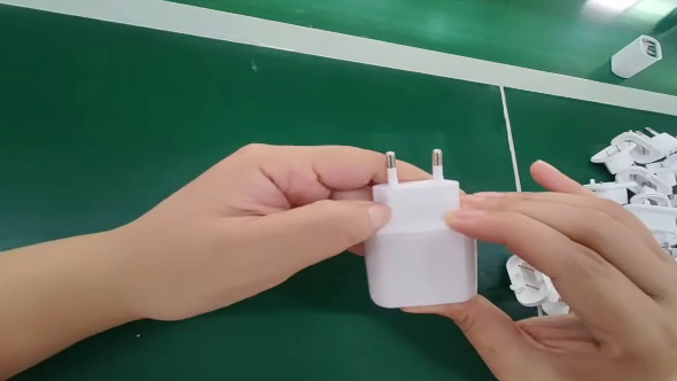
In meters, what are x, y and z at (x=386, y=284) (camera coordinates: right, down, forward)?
(0.021, 0.051, 0.154)

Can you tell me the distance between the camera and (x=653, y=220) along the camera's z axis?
0.254m

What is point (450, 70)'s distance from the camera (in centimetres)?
32.0

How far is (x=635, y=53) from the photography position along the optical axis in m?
0.358

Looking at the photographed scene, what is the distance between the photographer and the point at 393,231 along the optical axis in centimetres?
14.5

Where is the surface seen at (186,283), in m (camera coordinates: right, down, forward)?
(-0.046, 0.039, 0.133)

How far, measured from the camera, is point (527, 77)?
33.5cm

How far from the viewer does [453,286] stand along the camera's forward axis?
0.149 metres

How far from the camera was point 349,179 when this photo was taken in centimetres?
14.7

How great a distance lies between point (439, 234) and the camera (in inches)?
5.55

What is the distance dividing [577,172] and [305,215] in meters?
0.291

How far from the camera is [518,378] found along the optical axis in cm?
14.6

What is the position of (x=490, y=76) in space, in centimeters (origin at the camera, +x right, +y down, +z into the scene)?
(14.9, -14.9, 32.7)
